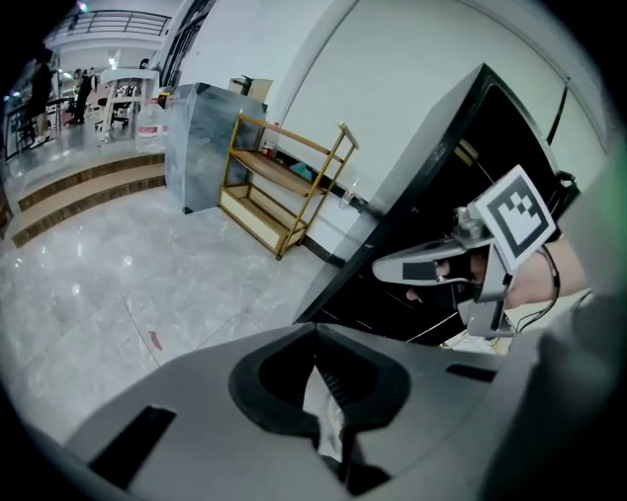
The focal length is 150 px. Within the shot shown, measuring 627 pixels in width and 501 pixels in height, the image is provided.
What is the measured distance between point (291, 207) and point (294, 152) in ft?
1.461

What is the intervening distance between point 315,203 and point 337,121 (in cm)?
63.0

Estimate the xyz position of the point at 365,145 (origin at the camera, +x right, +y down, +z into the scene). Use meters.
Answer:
(0.354, -0.718, 0.868)

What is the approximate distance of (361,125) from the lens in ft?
2.673

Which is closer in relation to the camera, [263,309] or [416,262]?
[416,262]

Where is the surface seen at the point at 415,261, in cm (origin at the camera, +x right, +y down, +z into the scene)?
(10.2, 1.1, 13.1)

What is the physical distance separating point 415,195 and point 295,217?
930 millimetres

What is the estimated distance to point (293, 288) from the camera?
0.860 meters

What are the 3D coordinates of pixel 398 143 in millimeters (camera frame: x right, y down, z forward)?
(551, -699, 776)

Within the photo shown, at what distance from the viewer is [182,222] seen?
31.57 inches

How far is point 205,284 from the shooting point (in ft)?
2.073

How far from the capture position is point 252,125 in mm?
822

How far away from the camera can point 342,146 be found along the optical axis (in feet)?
3.033

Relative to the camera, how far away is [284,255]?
3.370 ft

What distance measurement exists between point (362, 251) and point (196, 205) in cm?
115.3

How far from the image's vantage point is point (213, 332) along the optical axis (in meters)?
0.505

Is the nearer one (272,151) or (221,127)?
(221,127)

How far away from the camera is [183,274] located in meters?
0.603

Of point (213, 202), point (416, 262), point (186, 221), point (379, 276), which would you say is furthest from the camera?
point (213, 202)

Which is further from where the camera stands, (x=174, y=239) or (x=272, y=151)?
(x=272, y=151)

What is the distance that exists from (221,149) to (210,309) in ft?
3.161

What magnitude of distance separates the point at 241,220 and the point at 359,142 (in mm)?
982

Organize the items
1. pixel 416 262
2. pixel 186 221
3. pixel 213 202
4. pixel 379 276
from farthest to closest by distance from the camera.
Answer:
pixel 213 202
pixel 186 221
pixel 379 276
pixel 416 262
